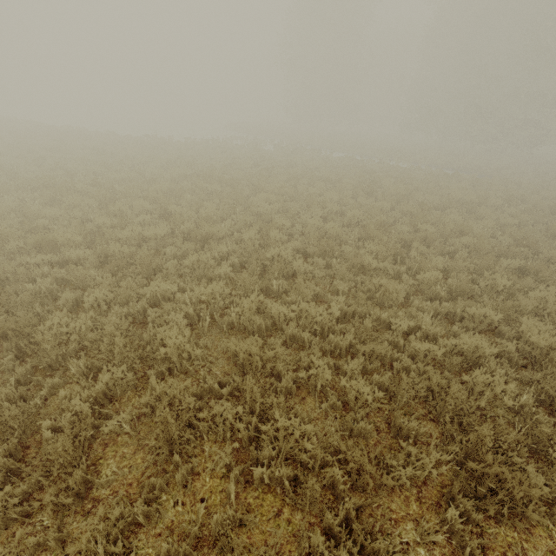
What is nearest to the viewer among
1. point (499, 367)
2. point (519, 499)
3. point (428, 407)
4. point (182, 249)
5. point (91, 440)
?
point (519, 499)

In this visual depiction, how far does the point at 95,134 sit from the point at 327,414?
30.5 m

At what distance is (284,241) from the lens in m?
8.17

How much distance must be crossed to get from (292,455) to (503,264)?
7.56 m

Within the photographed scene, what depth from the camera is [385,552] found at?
2539 millimetres

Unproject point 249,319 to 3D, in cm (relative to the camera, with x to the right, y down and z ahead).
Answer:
(-52, 77, 516)

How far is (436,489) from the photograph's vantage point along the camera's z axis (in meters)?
3.22

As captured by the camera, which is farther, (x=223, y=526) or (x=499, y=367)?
(x=499, y=367)

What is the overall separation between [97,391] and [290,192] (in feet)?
33.2

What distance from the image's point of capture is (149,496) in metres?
2.87

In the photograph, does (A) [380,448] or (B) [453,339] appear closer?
(A) [380,448]

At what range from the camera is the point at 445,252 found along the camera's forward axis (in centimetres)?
820

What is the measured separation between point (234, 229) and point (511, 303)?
6.93 meters

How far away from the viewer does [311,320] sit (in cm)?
511

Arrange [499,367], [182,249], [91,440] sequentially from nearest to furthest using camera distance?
[91,440] → [499,367] → [182,249]

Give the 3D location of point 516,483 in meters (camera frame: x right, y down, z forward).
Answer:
(2.41, 2.08, 2.81)

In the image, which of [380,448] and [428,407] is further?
[428,407]

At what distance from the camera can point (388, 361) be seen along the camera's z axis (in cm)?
483

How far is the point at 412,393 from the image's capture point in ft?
13.2

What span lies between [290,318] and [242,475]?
2.85 metres
